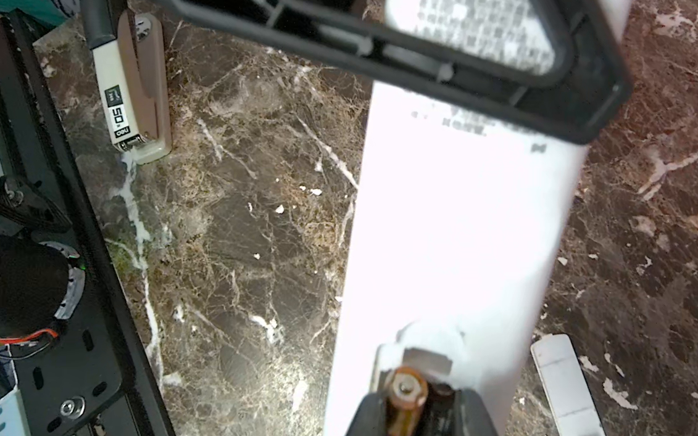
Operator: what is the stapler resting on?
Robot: the stapler is on the brown marbled surface.
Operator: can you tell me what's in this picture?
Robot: a long white object with printed text lies on a brown marble-patterned surface, with a stapler at the top left, black perforated hardware along the left edge, a small white block at the lower right and black plastic parts in the foreground.
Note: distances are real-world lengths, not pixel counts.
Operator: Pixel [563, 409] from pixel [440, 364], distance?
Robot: 19.3 centimetres
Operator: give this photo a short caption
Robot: a wrist camera's view of a brown marbled surface with a stapler and a long white object on it.
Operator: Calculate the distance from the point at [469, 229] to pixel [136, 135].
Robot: 33.8 centimetres
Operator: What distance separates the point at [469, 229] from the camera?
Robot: 9.0 centimetres
